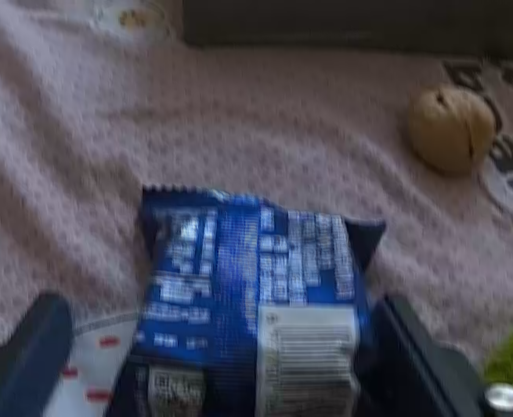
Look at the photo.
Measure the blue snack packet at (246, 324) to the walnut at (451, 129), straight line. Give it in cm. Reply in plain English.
10 cm

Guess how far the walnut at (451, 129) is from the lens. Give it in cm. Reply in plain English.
Roughly 15 cm.

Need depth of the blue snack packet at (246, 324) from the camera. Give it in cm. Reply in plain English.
It's about 10 cm away.

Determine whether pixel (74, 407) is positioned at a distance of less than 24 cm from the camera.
yes

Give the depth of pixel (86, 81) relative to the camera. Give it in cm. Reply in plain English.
About 16 cm.

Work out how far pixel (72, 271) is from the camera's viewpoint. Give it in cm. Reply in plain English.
About 12 cm.

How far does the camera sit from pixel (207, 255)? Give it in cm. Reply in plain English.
That's 11 cm.

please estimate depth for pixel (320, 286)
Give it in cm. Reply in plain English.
It's about 11 cm away.

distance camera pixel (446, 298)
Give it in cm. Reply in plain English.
Somewhere near 13 cm.

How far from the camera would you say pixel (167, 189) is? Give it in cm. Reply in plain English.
It's about 14 cm away.

